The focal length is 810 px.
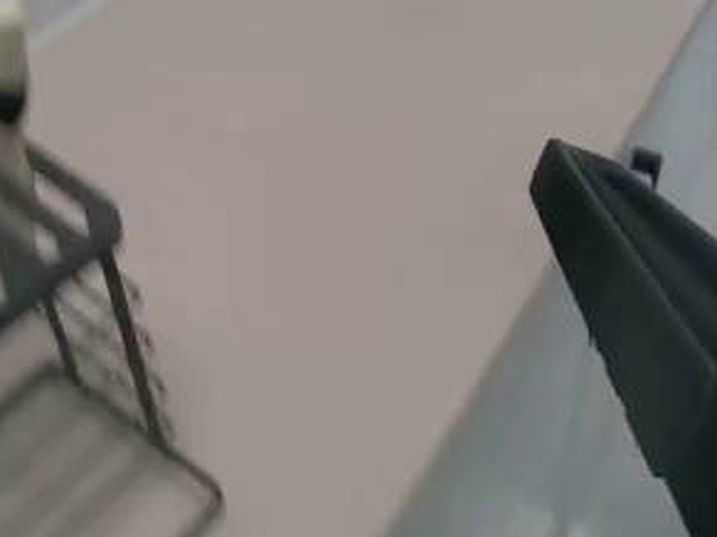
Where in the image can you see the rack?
(67,225)

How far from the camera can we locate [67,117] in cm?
75.5

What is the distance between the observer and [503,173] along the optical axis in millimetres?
657

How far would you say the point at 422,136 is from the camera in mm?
698

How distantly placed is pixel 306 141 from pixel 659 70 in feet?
1.018

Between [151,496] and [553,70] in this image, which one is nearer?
[151,496]

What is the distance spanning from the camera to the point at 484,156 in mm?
674

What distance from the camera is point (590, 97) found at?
0.735m

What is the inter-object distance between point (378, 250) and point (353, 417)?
0.150 meters

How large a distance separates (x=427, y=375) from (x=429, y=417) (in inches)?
1.19

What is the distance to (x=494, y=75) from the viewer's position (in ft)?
2.521

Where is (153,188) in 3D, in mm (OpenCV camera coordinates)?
(-170, -67, 659)

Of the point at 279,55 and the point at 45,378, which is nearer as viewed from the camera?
the point at 45,378

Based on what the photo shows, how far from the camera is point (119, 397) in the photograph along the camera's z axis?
0.491 m

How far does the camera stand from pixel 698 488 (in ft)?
0.335

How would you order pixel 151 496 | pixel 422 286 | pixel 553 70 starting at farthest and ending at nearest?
pixel 553 70, pixel 422 286, pixel 151 496

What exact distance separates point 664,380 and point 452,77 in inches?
27.22

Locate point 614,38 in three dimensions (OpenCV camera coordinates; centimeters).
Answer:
(23.7, -21.9, 80.6)
